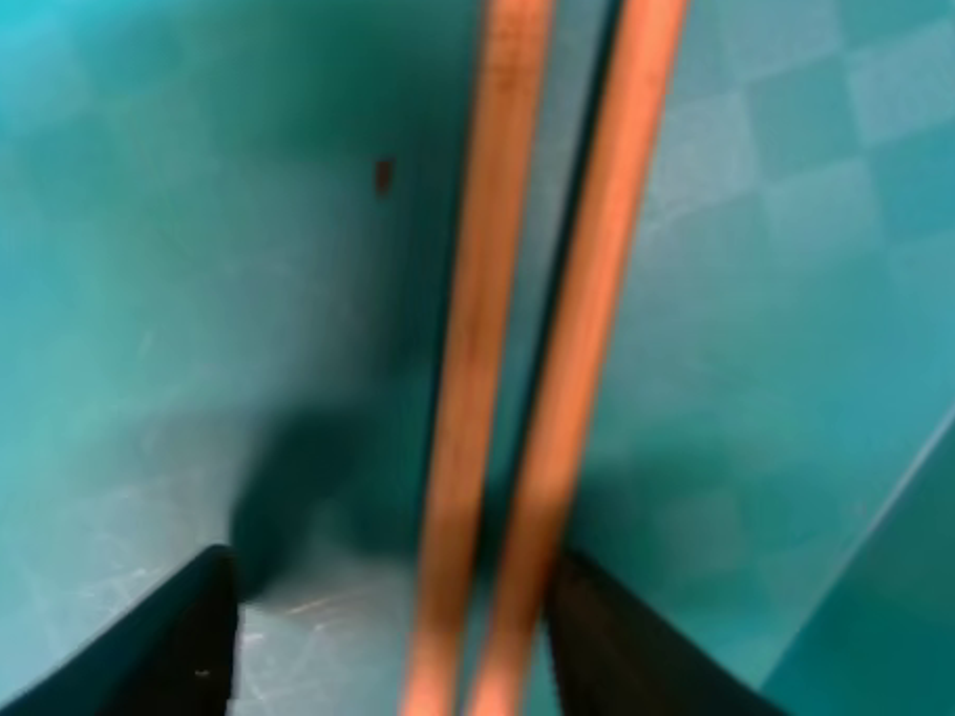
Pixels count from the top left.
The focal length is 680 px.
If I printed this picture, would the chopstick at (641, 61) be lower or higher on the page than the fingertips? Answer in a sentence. In the picture, the chopstick at (641, 61) appears higher than the fingertips.
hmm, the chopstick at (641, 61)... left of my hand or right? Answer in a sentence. In the photo, the chopstick at (641, 61) is found to the right of the gripper.
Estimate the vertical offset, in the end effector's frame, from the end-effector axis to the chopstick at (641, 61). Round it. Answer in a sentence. The up/down offset of the chopstick at (641, 61) from the tool axis, in the gripper frame, is 7cm up.
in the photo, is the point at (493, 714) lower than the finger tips Yes.
